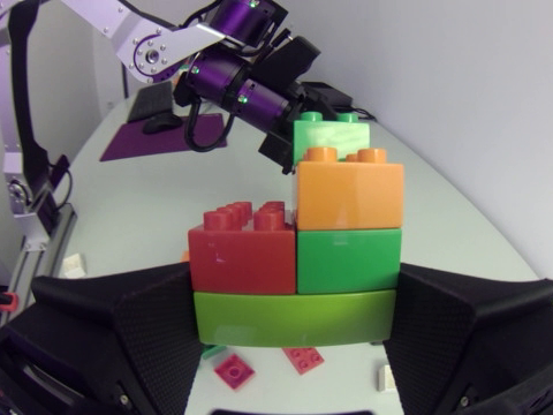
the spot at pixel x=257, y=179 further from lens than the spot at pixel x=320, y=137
yes
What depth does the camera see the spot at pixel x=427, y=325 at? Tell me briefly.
The depth is 60 mm.
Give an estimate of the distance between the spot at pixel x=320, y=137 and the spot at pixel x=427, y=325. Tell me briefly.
About 83 mm apart.
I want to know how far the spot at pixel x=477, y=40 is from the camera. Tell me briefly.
I'd say 400 mm.
